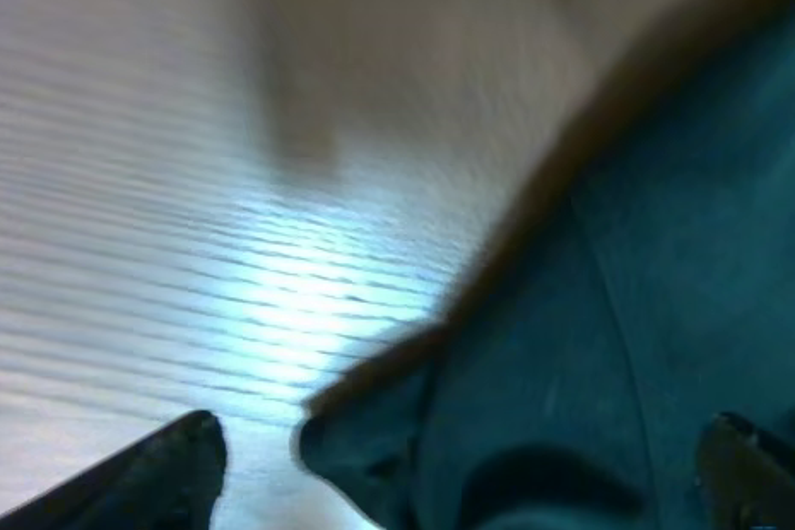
[request] How far is it, along the gripper's heading, from the fingertips to the black fabric @ [759, 277]? Round it.
[reply] 0.09m
[request] How far apart sideways are the gripper tips and the black fabric @ [759, 277], and in what direction? Round it.
[reply] 0.10m right
